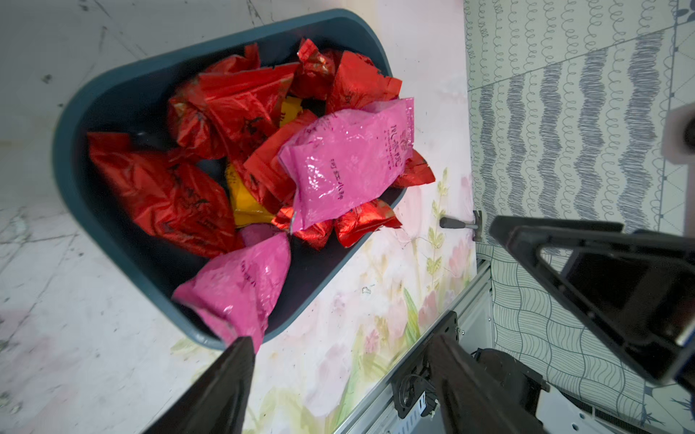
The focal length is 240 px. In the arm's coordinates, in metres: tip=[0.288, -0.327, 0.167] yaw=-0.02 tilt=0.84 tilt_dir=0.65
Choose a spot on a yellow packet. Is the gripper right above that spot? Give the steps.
Yellow packet: at (244, 202)
Going straight down, the gripper lands at: (264, 299)
Offset right in the image ≈ 0.000 m
Offset up in the image ≈ 0.058 m
Image right, in the arm's axes = (cos(yaw), sin(yaw)) = (cos(-0.02), sin(-0.02)) = (1.000, -0.020)
Image up, in the arm's axes = (-sin(yaw), cos(yaw)) = (0.020, 1.000)
Move = offset right × image right + offset up × image up = 0.000 × (1.000, -0.020) + 0.058 × (0.020, 1.000) = (0.001, 0.058) m
New position = tip + move = (0.288, -0.327) + (0.001, 0.058) = (0.289, -0.269) m
Length of the move = √(0.001² + 0.058²) = 0.058 m
Lined up (within 0.02 m)? 0.058 ≥ 0.02, so no
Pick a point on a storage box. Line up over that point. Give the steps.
Storage box: at (113, 94)
Going straight down, the gripper lands at: (264, 299)
Offset right in the image ≈ -0.070 m
Offset up in the image ≈ 0.102 m
Image right, in the arm's axes = (cos(yaw), sin(yaw)) = (cos(-0.02), sin(-0.02)) = (1.000, -0.020)
Image up, in the arm's axes = (-sin(yaw), cos(yaw)) = (0.020, 1.000)
Move = offset right × image right + offset up × image up = -0.070 × (1.000, -0.020) + 0.102 × (0.020, 1.000) = (-0.068, 0.103) m
New position = tip + move = (0.288, -0.327) + (-0.068, 0.103) = (0.220, -0.224) m
Length of the move = √((-0.068)² + 0.103²) = 0.123 m
Lined up before moving (within 0.02 m)? 0.123 ≥ 0.02, so no
